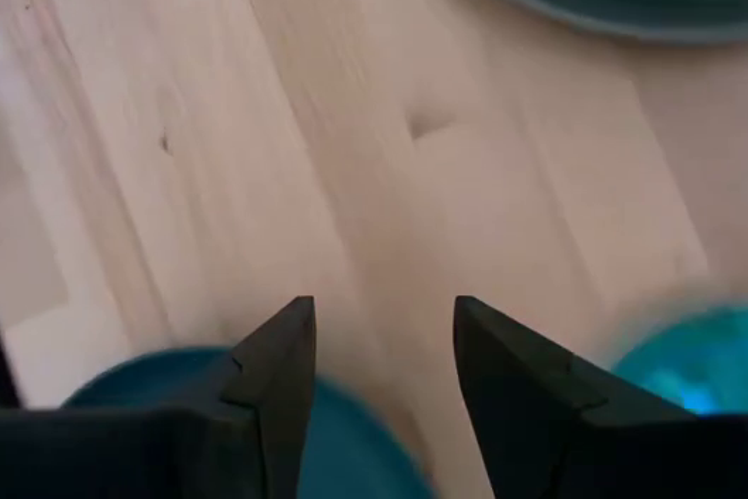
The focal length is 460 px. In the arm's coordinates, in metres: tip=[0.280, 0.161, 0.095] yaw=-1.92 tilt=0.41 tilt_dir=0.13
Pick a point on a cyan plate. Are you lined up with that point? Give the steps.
Cyan plate: pixel (706, 358)
Going straight down, the gripper lands at: (412, 287)
Gap right in the image ≈ 0.122 m
Gap up in the image ≈ -0.028 m
Image right, in the arm's axes = (cos(yaw), sin(yaw)) = (cos(-1.92), sin(-1.92)) = (-0.342, -0.940)
Image up, in the arm's axes = (-sin(yaw), cos(yaw)) = (0.940, -0.342)
Move = gap right * image right + gap up * image up = 0.122 * (-0.342, -0.940) + (-0.028) * (0.940, -0.342) = (-0.068, -0.105) m
Target = tip + move = (0.280, 0.161) + (-0.068, -0.105) = (0.212, 0.056) m
Length of the move = sqrt((-0.068)^2 + (-0.105)^2) = 0.125 m
Lined up (within 0.02 m)? 0.125 >= 0.02, so no
